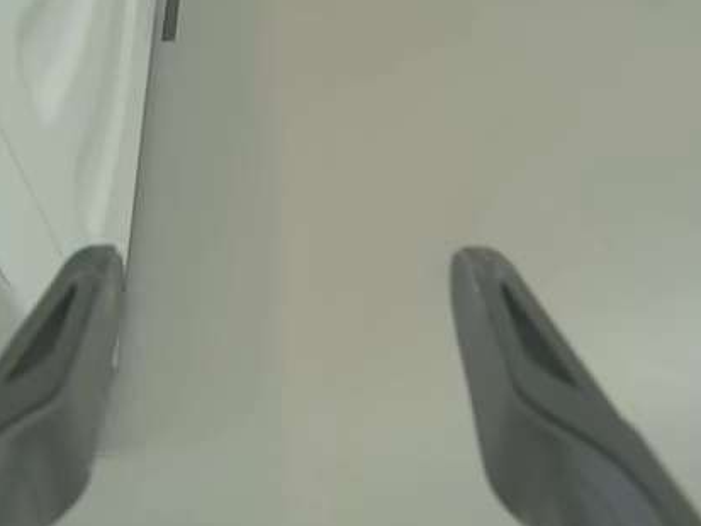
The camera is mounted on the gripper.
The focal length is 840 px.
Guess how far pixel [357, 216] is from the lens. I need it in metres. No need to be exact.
0.56 m

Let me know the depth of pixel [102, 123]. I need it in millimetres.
483 mm

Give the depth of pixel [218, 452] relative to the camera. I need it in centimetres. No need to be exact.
45 cm

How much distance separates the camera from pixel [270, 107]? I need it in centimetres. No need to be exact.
62 cm

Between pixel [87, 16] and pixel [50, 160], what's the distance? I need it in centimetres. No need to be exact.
13 cm

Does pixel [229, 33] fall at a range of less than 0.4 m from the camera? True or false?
false

